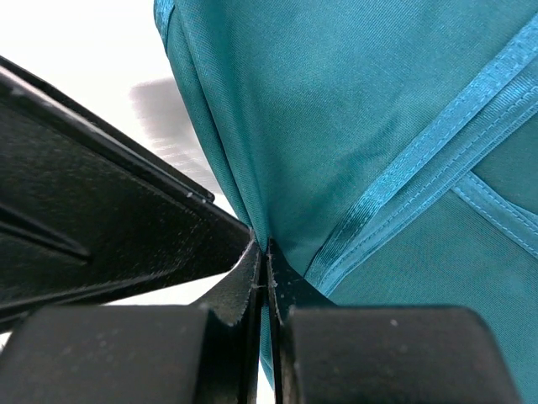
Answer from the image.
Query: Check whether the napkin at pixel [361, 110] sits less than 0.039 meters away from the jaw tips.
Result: nope
